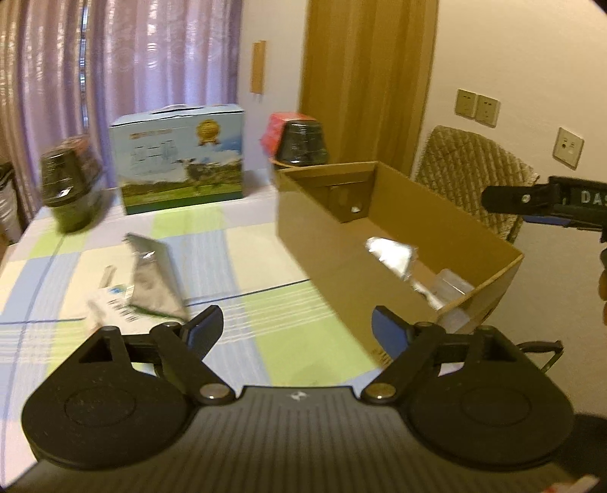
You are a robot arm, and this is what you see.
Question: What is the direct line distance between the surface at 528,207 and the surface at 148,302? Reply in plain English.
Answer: A string stretched from the surface at 528,207 to the surface at 148,302 would measure 38 cm.

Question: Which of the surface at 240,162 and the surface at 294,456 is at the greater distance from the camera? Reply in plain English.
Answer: Given the surface at 240,162 and the surface at 294,456, the farther one from the lens is the surface at 240,162.

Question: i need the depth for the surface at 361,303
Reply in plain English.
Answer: The surface at 361,303 has a depth from the camera of 31 cm.

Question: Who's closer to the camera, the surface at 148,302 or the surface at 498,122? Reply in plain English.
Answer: From the camera's viewpoint, the closer of the surface at 148,302 and the surface at 498,122 is the surface at 148,302.

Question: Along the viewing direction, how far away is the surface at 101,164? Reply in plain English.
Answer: The surface at 101,164 sits 53 cm from the camera.

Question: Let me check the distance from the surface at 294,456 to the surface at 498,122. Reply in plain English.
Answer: As the crow flies, the surface at 294,456 to the surface at 498,122 is 94 cm.

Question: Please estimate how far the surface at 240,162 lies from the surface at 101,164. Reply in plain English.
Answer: Straight-line distance, the surface at 240,162 to the surface at 101,164: 34 cm.

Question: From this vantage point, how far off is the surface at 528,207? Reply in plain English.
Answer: The z-distance from the camera to the surface at 528,207 is 14 cm.

